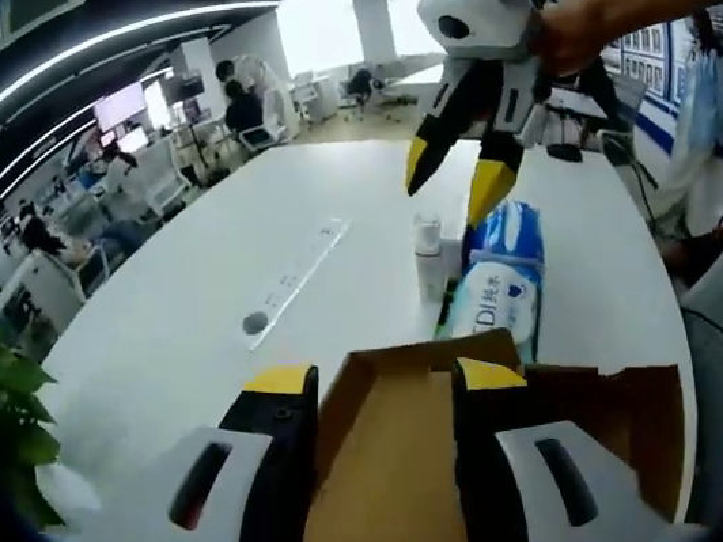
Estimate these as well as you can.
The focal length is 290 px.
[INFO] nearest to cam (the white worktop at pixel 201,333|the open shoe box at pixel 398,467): the open shoe box
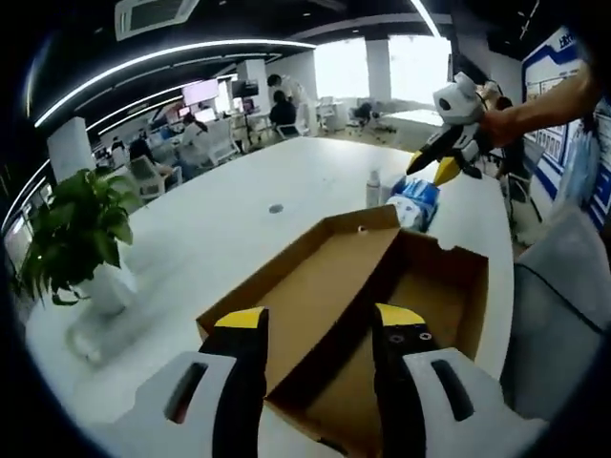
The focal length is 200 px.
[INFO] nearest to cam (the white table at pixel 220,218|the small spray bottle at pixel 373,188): the small spray bottle
